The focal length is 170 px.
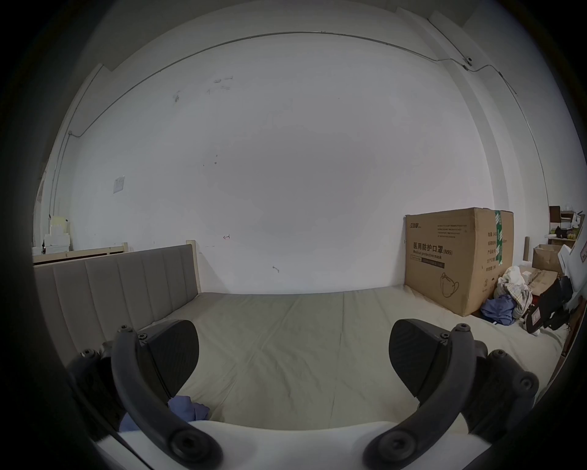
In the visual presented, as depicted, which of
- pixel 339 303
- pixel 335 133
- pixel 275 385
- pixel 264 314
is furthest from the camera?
pixel 335 133

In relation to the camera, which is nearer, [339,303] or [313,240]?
[339,303]

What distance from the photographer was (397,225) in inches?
42.63

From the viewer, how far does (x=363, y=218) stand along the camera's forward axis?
3.583 ft

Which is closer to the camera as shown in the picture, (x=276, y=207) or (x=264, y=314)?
(x=264, y=314)

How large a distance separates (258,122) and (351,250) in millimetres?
1140

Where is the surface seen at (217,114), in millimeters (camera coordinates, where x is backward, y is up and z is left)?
(-1103, 994, 625)

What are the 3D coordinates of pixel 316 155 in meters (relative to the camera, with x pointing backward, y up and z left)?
(-1.088, 0.542, -0.155)

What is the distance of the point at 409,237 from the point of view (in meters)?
1.03

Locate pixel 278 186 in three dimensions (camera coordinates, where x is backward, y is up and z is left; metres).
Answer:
(-1.107, 0.323, 0.100)

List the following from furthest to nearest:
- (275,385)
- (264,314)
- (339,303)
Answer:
(339,303), (264,314), (275,385)

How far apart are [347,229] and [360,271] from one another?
0.30m

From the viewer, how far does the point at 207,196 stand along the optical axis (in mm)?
1127

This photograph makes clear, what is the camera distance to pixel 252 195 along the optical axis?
1.12m

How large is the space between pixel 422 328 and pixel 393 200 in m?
1.24

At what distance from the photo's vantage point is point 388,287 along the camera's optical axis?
106.0 cm

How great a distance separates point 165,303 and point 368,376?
3.227ft

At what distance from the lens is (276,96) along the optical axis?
42.56 inches

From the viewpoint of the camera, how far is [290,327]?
681 mm

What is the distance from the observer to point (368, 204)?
1.09m

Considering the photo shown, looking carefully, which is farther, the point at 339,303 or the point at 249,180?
the point at 249,180

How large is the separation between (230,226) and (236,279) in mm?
367

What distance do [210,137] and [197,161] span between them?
221mm
